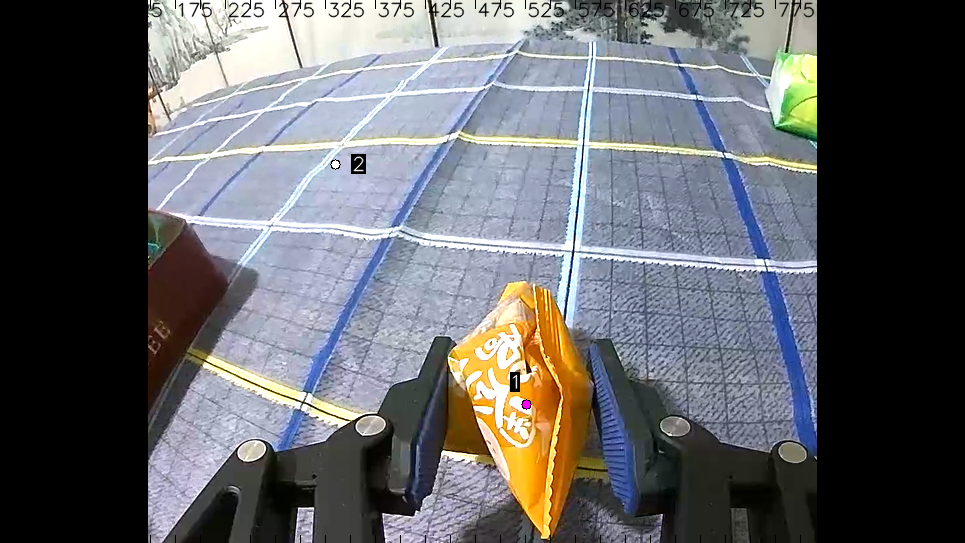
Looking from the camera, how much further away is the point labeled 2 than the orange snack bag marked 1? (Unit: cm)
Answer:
Behind the orange snack bag marked 1, at a greater camera distance, sits the point labeled 2, by 22.0 cm.
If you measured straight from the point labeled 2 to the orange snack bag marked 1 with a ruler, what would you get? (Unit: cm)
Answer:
Going straight from the point labeled 2 to the orange snack bag marked 1 covers 28.1 cm.
